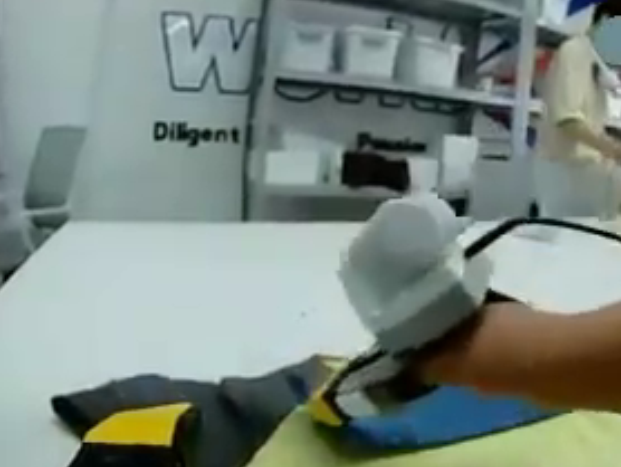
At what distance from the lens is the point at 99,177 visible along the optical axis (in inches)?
101.51

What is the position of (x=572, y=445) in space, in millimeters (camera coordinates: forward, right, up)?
(333, 209, -190)

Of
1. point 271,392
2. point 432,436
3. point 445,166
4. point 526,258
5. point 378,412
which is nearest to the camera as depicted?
point 378,412

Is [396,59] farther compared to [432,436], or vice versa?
[396,59]

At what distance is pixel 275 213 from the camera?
108.31 inches

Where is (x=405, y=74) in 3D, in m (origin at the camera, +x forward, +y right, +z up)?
(2.379, 0.476, 0.837)

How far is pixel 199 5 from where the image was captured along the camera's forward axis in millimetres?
2529

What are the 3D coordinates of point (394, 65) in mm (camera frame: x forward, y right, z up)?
(2416, 420, 897)

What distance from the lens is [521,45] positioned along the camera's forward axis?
2435 millimetres

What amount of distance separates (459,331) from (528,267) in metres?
0.730

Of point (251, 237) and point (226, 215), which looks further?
point (226, 215)

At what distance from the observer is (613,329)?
19.1 cm

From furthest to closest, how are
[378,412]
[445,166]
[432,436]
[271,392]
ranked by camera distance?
[445,166], [271,392], [432,436], [378,412]

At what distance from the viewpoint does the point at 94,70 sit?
2.376m

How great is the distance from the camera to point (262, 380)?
1.516ft

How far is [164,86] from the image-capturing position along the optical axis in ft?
8.474

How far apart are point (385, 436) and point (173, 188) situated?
2544mm

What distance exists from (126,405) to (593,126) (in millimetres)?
1773

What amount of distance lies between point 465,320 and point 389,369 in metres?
0.060

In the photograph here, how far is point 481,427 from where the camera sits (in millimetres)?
375

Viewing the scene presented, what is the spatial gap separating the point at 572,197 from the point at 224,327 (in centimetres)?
146.5

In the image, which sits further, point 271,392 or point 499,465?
point 271,392

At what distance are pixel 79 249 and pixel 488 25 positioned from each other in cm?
293.5
